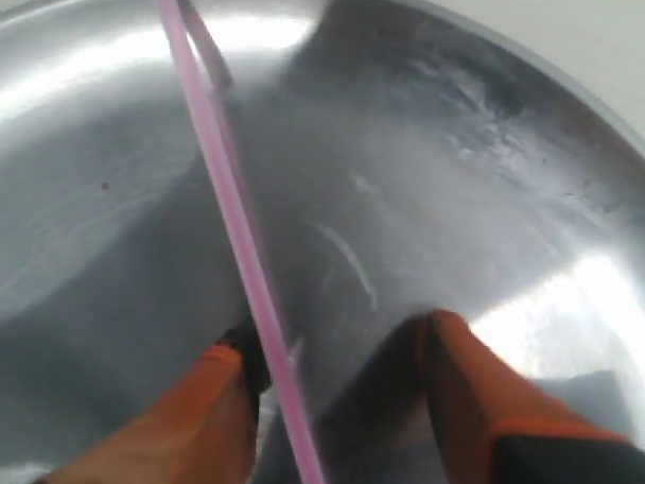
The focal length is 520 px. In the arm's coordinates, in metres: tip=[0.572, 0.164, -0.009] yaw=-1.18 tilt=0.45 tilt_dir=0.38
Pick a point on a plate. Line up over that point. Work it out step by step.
Plate: at (476, 148)
Where the gripper would land: (335, 358)
Error right in the image ≈ 0.034 m
Error up in the image ≈ 0.052 m
Image right, in the arm's axes = (cos(yaw), sin(yaw)) = (cos(-1.18), sin(-1.18)) = (0.381, -0.925)
Image up, in the arm's axes = (-sin(yaw), cos(yaw)) = (0.925, 0.381)
Move = error right × image right + error up × image up = 0.034 × (0.381, -0.925) + 0.052 × (0.925, 0.381) = (0.061, -0.012) m
Goal = tip + move = (0.572, 0.164) + (0.061, -0.012) = (0.633, 0.152) m
Distance to move = √(0.061² + (-0.012)²) = 0.062 m
Lined up already (within 0.02 m)? 0.062 ≥ 0.02, so no
